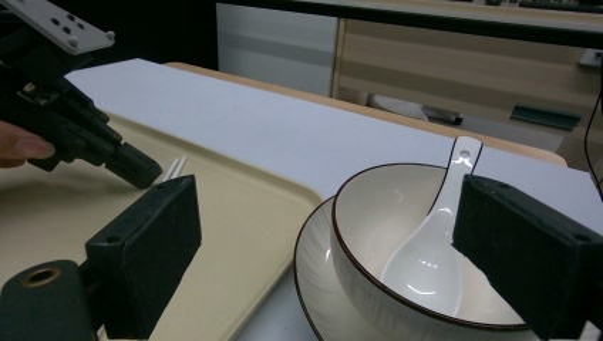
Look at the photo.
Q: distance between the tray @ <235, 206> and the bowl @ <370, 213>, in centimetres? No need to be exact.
Close to 12 centimeters.

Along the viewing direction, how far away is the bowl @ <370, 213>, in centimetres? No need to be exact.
20 centimeters, roughly.

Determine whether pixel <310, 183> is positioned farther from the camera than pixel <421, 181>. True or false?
True.

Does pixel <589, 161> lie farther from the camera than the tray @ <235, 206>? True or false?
True.

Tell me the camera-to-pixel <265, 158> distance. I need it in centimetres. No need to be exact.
34 centimeters or so.

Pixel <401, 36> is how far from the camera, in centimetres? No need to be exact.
I'd say 130 centimeters.

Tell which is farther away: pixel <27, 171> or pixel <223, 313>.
Pixel <27, 171> is further.

